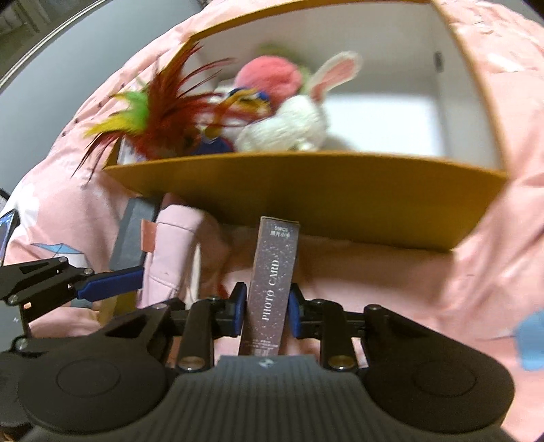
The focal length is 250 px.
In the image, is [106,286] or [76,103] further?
[76,103]

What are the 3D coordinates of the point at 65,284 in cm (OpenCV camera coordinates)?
(-13.0, 3.6, 12.2)

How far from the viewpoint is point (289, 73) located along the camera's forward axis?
0.239 m

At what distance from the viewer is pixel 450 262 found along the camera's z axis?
0.154m

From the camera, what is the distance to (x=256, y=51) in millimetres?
261

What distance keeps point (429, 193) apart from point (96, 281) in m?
0.197

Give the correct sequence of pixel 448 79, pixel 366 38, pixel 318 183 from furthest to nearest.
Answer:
pixel 366 38
pixel 448 79
pixel 318 183

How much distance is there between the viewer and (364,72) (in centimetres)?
24.7

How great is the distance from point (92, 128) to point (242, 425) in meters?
0.266

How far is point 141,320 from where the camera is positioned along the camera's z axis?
7.9 cm

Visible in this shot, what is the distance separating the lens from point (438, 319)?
0.142m

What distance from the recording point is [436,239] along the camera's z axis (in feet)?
0.463

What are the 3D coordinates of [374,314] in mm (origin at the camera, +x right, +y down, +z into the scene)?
(39, 32, 85)

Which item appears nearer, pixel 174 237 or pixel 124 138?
pixel 174 237

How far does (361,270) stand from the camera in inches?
7.23

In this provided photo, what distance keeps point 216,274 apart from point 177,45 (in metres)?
0.520

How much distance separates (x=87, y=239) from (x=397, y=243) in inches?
11.37

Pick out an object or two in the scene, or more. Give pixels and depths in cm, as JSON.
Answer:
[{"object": "pink pouch", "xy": [170, 252], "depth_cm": 16.1}, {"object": "photo card box", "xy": [272, 282], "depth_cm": 12.5}]
